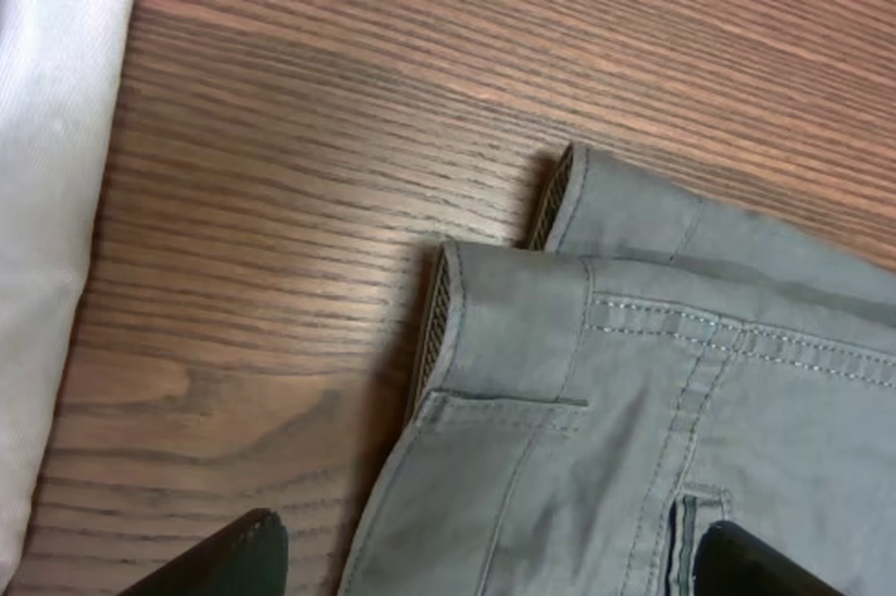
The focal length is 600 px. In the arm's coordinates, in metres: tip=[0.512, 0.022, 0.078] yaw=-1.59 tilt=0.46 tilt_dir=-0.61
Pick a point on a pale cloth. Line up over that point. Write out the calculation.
Pale cloth: pixel (13, 61)
Spot straight below the gripper: (424, 435)
Error right in the image ~ -0.091 m
Error up in the image ~ 0.090 m
Image right, in the arm's axes = (cos(yaw), sin(yaw)) = (cos(-1.59), sin(-1.59)) = (-0.019, -1.000)
Image up, in the arm's axes = (-sin(yaw), cos(yaw)) = (1.000, -0.019)
Move = error right * image right + error up * image up = -0.091 * (-0.019, -1.000) + 0.090 * (1.000, -0.019) = (0.092, 0.089) m
New position = tip + move = (0.512, 0.022) + (0.092, 0.089) = (0.604, 0.111) m
Distance to move = sqrt(0.092**2 + 0.089**2) = 0.128 m
Lined up already (within 0.02 m)? 0.128 >= 0.02, so no
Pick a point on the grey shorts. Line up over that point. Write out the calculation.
Grey shorts: pixel (691, 375)
Spot straight below the gripper: (424, 435)
Error right in the image ~ 0.083 m
Error up in the image ~ 0.015 m
Image right, in the arm's axes = (cos(yaw), sin(yaw)) = (cos(-1.59), sin(-1.59)) = (-0.019, -1.000)
Image up, in the arm's axes = (-sin(yaw), cos(yaw)) = (1.000, -0.019)
Move = error right * image right + error up * image up = 0.083 * (-0.019, -1.000) + 0.015 * (1.000, -0.019) = (0.013, -0.083) m
New position = tip + move = (0.512, 0.022) + (0.013, -0.083) = (0.525, -0.061) m
Distance to move = sqrt(0.013**2 + (-0.083)**2) = 0.084 m
Lined up already (within 0.02 m)? 0.084 >= 0.02, so no
